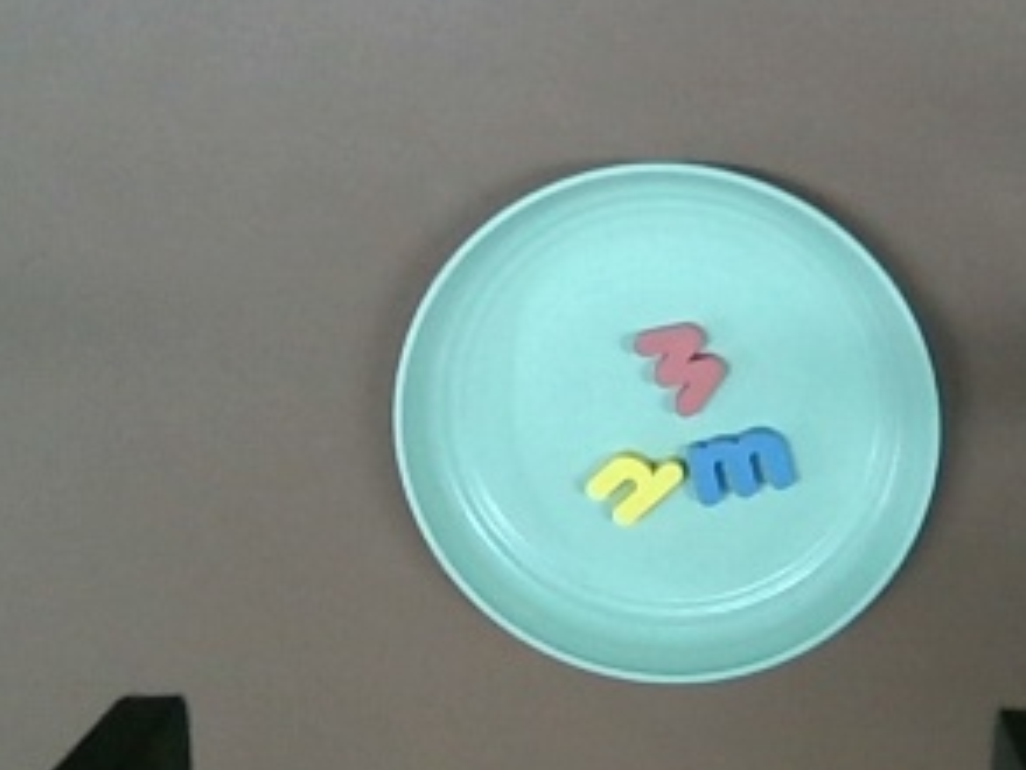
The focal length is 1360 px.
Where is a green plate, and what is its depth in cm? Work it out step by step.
Position in the image: (491, 568)
Edges: (475, 231), (859, 615)
Apparent size = √((859 - 475)² + (615 - 231)²) = 543 px
True size ≈ 20.2 cm
Depth = focal length · true size / apparent size = 1360 · 20.2 / 543 = 50.6 cm
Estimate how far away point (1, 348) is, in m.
0.532
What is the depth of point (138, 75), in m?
0.505
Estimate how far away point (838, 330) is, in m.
0.503
